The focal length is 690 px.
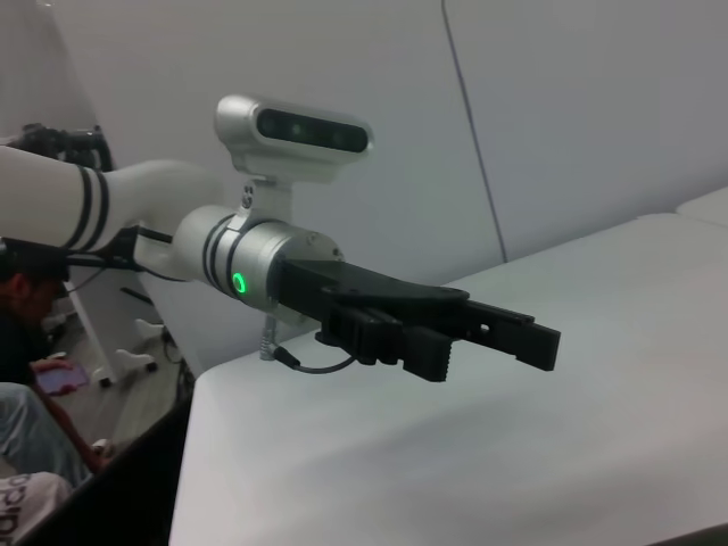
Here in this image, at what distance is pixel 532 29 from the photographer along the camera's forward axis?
78.8 cm

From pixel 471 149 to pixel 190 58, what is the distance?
1.107ft

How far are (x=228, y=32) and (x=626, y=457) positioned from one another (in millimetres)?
605

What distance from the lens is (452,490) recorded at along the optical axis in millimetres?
465

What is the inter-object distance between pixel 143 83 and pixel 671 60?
0.612 meters

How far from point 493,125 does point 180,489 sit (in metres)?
0.524

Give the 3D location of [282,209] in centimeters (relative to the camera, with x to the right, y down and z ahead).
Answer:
(-5.8, -4.4, 45.2)

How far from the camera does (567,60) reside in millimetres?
805

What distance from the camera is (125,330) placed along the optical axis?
2.834 m

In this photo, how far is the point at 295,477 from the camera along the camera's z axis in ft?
1.793

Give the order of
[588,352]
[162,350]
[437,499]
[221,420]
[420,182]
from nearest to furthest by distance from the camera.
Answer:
[437,499] → [588,352] → [221,420] → [420,182] → [162,350]

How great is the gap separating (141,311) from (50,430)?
4.515 feet

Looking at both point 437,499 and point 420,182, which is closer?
point 437,499

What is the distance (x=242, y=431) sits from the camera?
2.144 feet

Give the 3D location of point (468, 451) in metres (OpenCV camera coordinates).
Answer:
(0.071, 0.126, 0.503)

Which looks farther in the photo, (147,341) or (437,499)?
(147,341)

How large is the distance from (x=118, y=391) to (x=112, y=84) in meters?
2.072

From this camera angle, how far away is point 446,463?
19.54 inches

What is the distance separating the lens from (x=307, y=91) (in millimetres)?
805

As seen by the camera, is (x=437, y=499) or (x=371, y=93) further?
(x=371, y=93)

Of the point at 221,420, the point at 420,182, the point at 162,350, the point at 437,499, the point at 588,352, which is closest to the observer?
the point at 437,499

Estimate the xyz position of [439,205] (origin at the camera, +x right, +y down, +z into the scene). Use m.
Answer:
(0.084, -0.088, 0.842)

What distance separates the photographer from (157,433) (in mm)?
821
